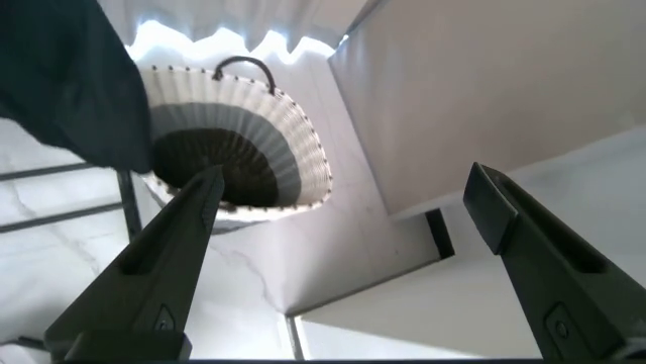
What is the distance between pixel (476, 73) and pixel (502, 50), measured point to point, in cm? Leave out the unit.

9.6

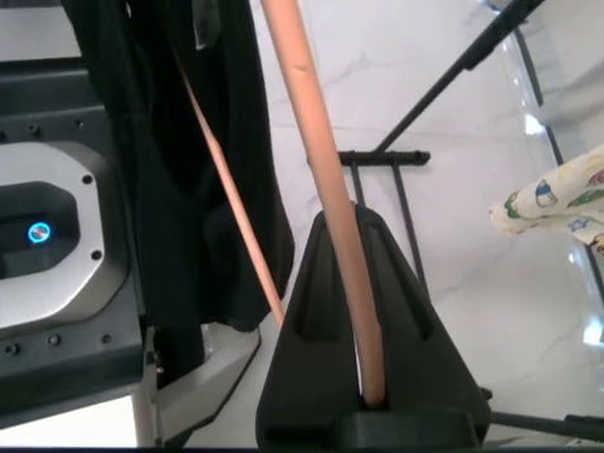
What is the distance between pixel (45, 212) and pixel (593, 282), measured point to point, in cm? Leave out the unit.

157.9

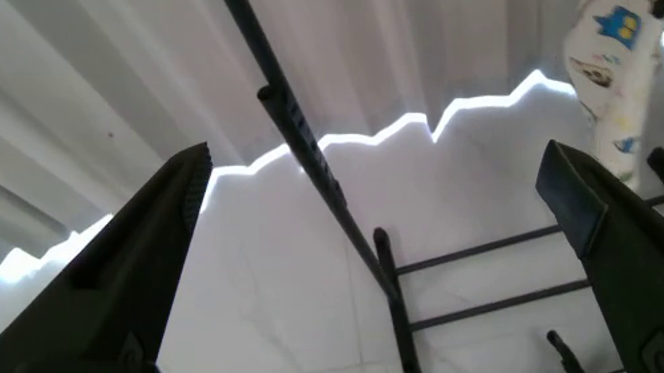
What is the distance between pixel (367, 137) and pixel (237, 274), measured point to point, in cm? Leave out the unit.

56.9

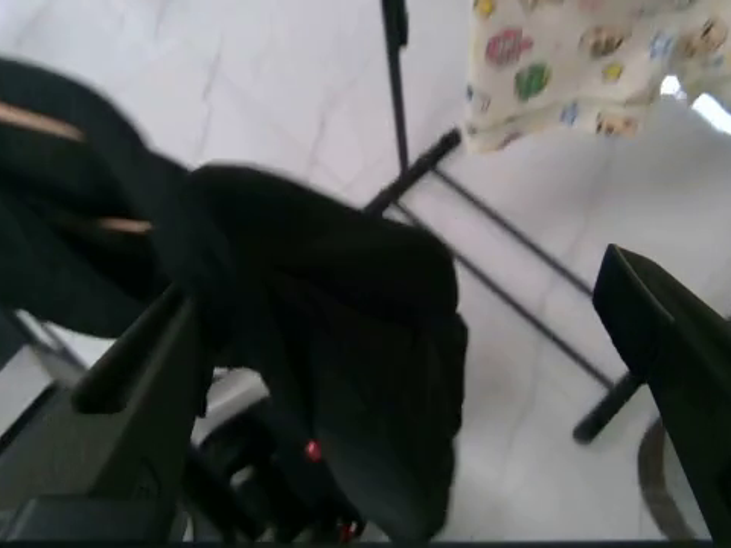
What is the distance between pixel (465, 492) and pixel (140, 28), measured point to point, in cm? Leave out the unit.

172.6

